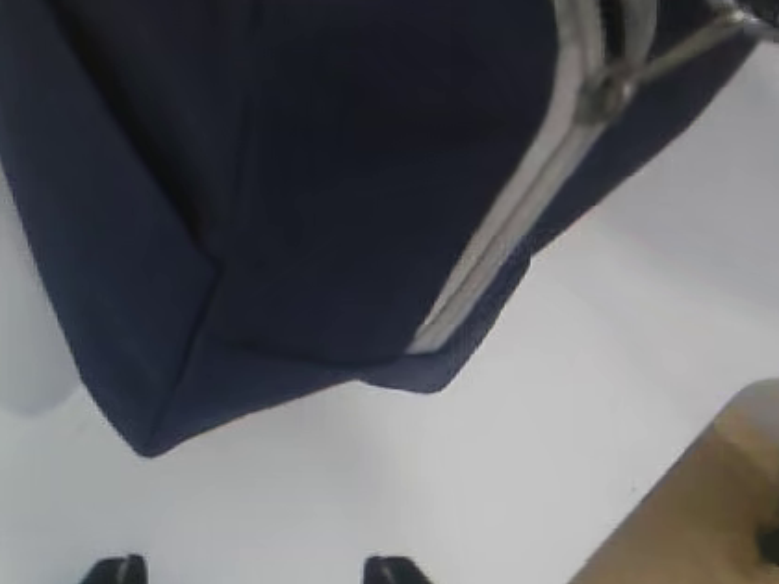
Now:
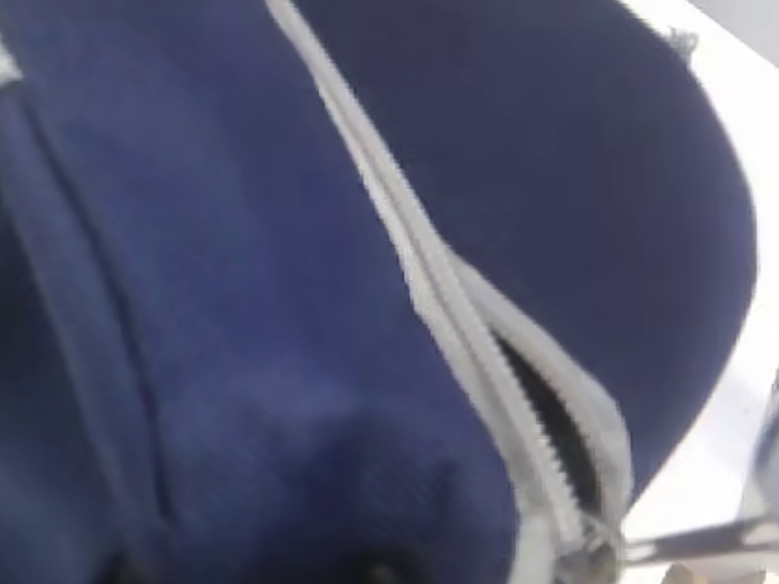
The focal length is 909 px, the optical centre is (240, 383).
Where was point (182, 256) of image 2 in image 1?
out of view
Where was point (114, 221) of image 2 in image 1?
out of view
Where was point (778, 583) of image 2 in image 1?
out of view
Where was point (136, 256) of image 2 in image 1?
out of view
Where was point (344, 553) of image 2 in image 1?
moved
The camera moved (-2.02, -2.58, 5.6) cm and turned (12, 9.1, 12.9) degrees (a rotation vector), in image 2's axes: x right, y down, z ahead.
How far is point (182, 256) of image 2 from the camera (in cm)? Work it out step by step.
Same point in image 1: out of view, so can't triangulate
Estimated depth: about 9.9 cm
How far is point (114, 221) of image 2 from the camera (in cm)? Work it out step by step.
Same point in image 1: out of view, so can't triangulate
Estimated depth: about 9.7 cm
